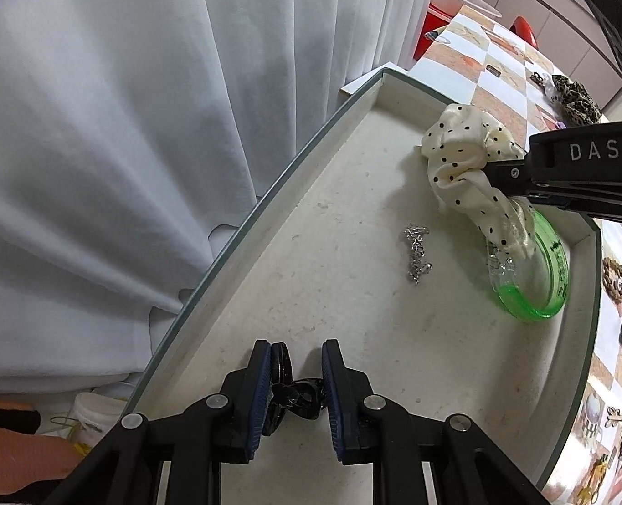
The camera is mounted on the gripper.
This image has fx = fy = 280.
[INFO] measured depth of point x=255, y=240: 5.2 inches
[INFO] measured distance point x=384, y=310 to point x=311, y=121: 23.5 inches
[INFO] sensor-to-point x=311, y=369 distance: 4.9 inches
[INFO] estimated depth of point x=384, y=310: 5.4 inches
